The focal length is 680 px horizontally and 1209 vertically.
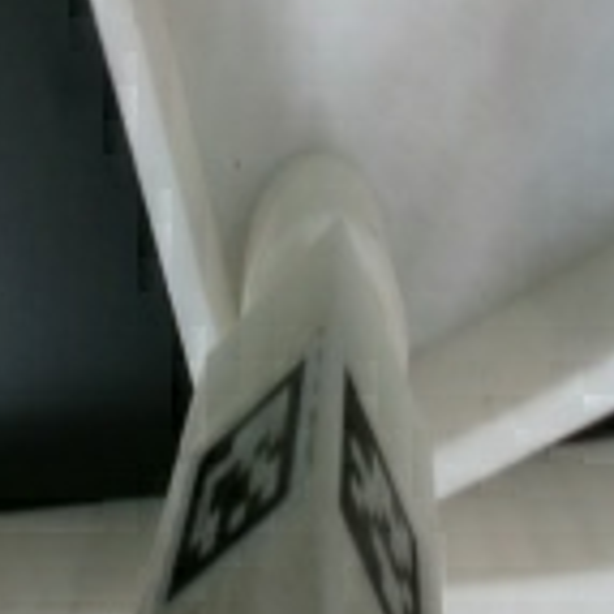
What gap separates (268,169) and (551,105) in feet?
0.203

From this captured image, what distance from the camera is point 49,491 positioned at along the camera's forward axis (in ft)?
0.554

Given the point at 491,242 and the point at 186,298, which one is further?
the point at 491,242

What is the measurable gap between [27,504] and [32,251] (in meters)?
0.040

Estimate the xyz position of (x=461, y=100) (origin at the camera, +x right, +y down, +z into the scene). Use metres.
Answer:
(0.033, -0.025, 0.153)

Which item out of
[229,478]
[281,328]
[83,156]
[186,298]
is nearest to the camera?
[229,478]

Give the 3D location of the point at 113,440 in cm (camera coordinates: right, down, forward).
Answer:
(-4.9, 1.9, 16.7)

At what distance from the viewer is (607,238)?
0.162m

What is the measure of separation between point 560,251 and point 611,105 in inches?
0.80

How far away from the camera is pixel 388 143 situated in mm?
154

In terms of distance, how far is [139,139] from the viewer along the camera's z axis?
125 mm

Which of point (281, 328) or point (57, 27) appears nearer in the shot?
point (281, 328)

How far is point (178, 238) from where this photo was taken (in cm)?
12.9

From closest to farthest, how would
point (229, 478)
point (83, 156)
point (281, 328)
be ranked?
point (229, 478)
point (281, 328)
point (83, 156)

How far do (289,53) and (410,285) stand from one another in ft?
0.137

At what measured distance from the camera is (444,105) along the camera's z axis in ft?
0.501

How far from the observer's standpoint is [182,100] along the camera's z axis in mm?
146

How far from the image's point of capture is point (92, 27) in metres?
0.146

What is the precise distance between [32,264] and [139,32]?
53 millimetres

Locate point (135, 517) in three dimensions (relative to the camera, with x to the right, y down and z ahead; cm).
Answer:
(-4.3, 3.0, 16.7)

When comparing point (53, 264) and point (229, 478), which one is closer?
point (229, 478)

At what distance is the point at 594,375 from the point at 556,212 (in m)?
0.025

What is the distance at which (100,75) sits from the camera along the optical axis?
148 mm
